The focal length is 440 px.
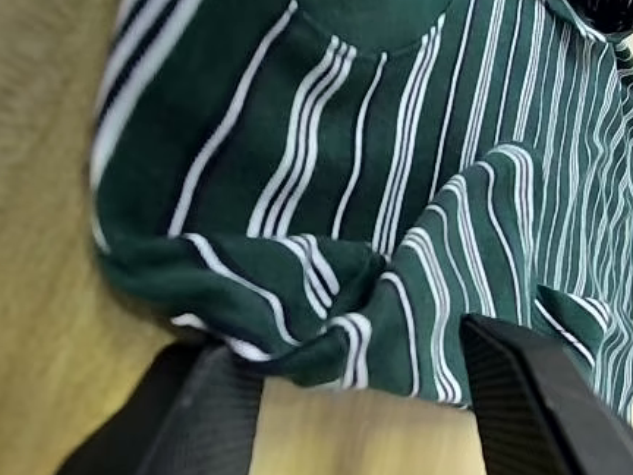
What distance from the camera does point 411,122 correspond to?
145 mm

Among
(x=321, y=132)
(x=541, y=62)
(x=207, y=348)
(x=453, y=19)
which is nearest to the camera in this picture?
(x=207, y=348)

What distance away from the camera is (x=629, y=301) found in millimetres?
345

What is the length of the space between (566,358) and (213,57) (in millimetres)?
88

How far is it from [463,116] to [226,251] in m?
0.117

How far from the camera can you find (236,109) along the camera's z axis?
9.9cm

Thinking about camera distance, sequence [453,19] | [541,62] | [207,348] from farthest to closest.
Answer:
[541,62] → [453,19] → [207,348]

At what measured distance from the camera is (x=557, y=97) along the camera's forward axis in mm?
241

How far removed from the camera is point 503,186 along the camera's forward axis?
183 millimetres

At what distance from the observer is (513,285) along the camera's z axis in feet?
0.599

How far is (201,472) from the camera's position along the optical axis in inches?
2.63

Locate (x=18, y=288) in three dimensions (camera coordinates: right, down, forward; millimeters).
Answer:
(-54, 9, 81)

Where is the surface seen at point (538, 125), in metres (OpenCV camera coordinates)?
(0.108, -0.054, 0.225)

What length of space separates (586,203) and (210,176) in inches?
10.38

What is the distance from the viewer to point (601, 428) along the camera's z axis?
59 millimetres

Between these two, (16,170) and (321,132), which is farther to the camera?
(321,132)

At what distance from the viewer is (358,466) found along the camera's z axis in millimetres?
134

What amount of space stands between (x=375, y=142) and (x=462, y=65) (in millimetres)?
65

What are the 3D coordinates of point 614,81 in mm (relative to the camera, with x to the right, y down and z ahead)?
(193, -100, 301)

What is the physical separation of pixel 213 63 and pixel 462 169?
10.5 cm

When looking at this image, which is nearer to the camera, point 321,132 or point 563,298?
point 321,132

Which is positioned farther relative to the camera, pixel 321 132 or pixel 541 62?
pixel 541 62

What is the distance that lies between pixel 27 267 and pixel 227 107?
50 mm
